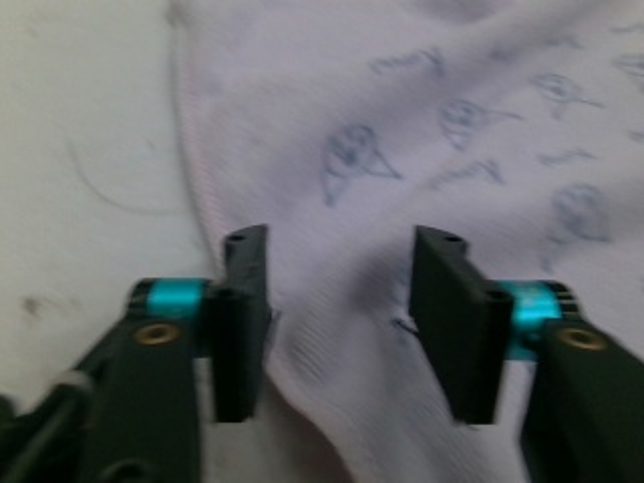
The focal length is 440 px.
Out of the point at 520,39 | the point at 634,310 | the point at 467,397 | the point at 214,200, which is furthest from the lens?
the point at 520,39

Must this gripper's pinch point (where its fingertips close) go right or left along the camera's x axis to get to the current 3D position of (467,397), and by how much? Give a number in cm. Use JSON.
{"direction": "right", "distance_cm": 2.2}

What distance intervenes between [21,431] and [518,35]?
0.725ft

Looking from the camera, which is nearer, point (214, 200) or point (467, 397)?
point (467, 397)

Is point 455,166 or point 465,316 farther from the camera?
point 455,166

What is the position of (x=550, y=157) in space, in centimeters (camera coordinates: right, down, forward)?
(8.4, -3.1, 16.5)

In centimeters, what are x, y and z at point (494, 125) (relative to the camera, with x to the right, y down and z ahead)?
(6.5, -4.4, 16.9)

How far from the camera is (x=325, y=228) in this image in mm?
114

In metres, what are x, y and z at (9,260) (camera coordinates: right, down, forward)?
(-0.081, 0.005, 0.108)

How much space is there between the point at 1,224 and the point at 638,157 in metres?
0.221

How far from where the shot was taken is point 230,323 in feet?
0.235

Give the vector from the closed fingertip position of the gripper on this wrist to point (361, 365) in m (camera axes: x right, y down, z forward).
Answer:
(0.005, 0.018, -0.022)

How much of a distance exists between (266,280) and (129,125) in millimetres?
85

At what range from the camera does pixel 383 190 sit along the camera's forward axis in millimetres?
131

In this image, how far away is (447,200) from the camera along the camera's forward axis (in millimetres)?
133

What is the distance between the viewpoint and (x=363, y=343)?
9.5cm

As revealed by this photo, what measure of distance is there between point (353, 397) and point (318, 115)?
0.294 feet

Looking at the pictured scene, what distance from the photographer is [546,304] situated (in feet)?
0.254

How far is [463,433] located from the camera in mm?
88

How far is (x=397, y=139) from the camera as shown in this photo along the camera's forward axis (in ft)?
0.495

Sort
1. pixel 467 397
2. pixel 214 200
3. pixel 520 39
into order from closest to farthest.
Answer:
pixel 467 397 < pixel 214 200 < pixel 520 39

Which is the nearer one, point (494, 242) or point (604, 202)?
point (494, 242)

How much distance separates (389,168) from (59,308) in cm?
10.1

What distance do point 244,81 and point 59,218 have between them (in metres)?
0.078

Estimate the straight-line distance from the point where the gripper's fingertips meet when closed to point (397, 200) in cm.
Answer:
3.1

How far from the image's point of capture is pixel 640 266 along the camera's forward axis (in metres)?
0.148

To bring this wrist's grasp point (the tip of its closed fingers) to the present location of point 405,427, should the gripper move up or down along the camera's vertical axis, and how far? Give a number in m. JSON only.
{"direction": "down", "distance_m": 0.029}
